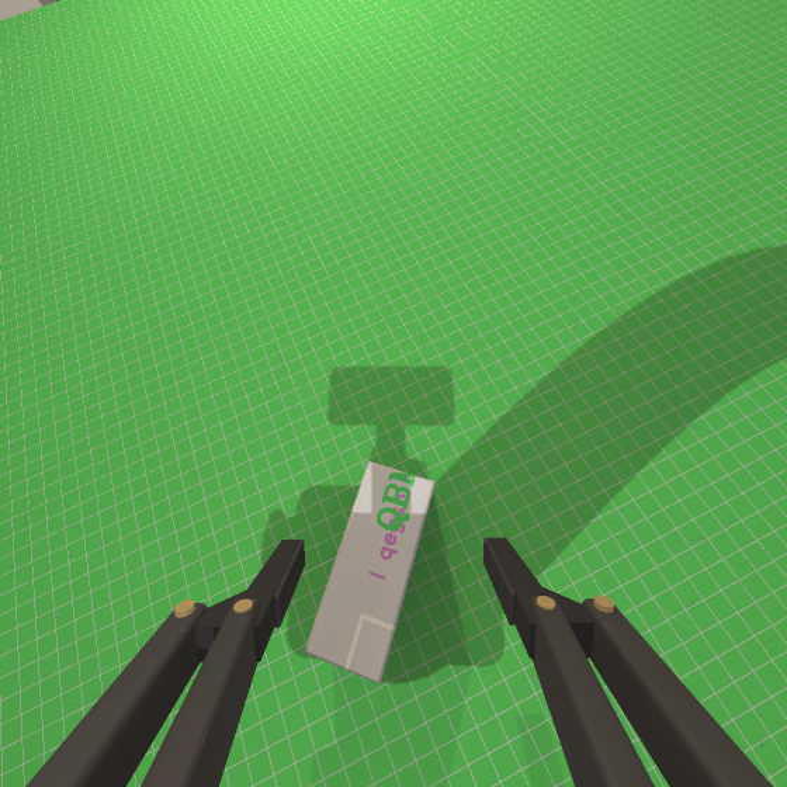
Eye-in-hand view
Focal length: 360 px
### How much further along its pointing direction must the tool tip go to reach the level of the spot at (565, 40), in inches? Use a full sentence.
In the gripper's forward direction, the gap from the tips to the spot at (565, 40) measures 8 inches.

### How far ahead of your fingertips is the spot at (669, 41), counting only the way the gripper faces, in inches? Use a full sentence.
Measured along the approach axis, the fingertips are short of the spot at (669, 41) by 7 inches.

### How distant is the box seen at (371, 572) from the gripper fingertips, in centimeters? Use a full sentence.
The gap from the gripper tips to the box seen at (371, 572) is around 1 centimeter.

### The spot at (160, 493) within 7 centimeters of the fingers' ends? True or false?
False.

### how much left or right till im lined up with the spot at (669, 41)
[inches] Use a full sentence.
The lateral move that lines the hand up with the spot at (669, 41) is 8 inches to the right.

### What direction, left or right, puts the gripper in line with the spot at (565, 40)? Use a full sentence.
Horizontally, the spot at (565, 40) is offset from the gripper to the right.

